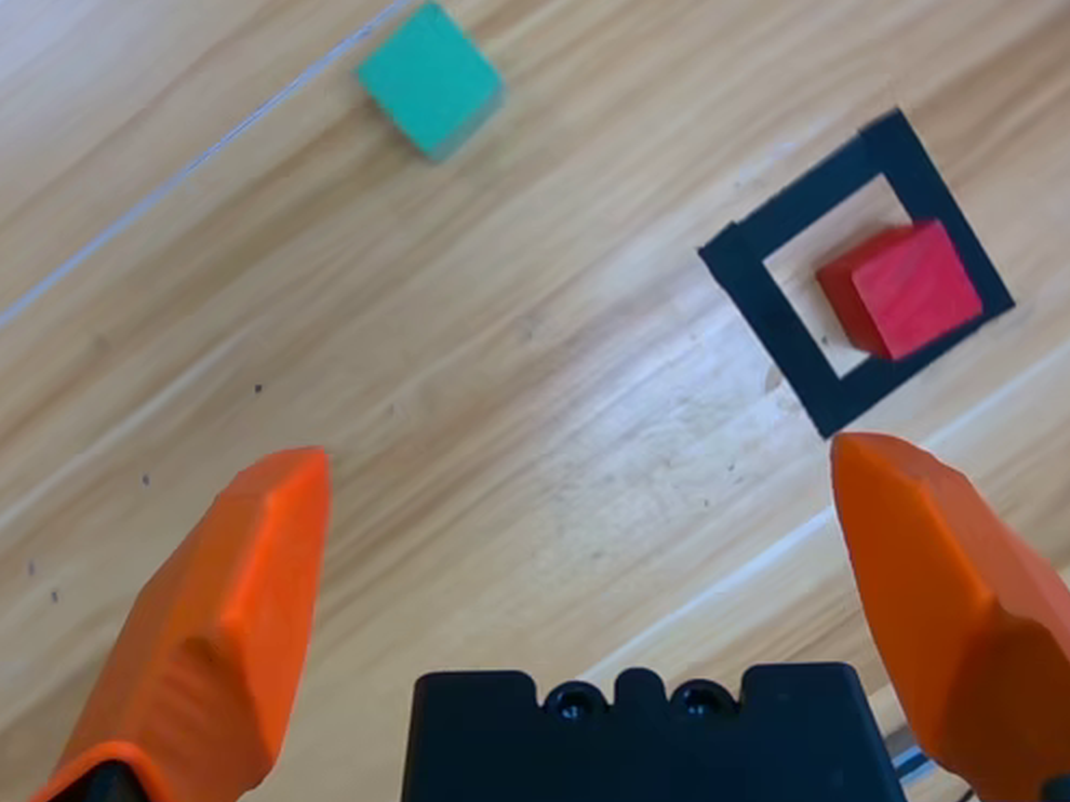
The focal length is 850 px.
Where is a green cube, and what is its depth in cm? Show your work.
Location: (429, 78)
Edge pixels: (393, 122), (474, 41)
Apparent size = √((474 - 393)² + (122 - 41)²) = 115 px
Actual size ≈ 4.2 cm
Distance from the camera = focal length × actual size / apparent size = 850 × 4.2 / 115 = 31.0 cm
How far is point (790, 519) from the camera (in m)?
0.388
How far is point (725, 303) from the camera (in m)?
0.370
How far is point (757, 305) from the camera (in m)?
0.370
